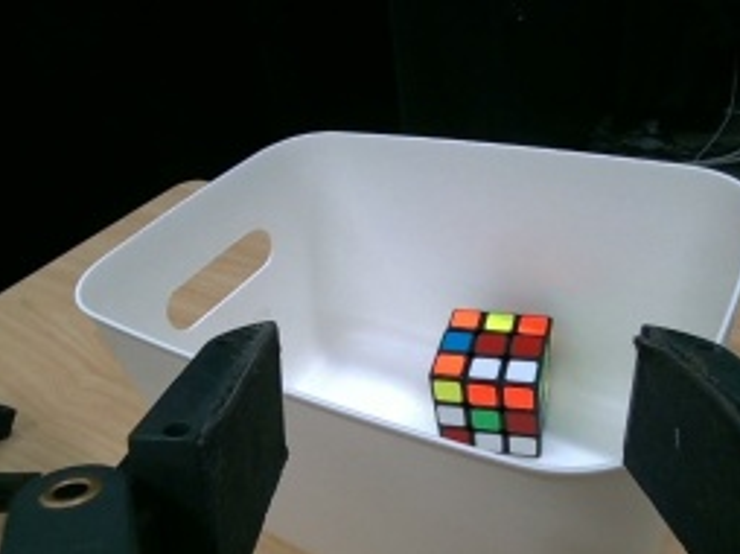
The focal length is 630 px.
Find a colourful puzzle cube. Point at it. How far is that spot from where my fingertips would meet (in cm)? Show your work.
Where the fingertips would meet: pixel (453, 398), depth ~ 11.2 cm
Colourful puzzle cube: pixel (487, 371), depth ~ 32.2 cm
Forward = object depth - fingertip depth = 32.2 - 11.2 = 21.0 cm
Right of the fingertips ~ 3.5 cm
Down from the fingertips ~ 0.2 cm
Straight-line distance = sqrt(forward**2 + right**2 + down**2) = sqrt(21.0**2 + 3.5**2 + 0.2**2) = 21.3 cm
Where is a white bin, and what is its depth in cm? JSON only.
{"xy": [420, 225], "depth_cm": 37.1}
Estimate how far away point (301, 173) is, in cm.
37.9
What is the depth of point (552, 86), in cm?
171.8
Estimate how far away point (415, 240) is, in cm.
38.0
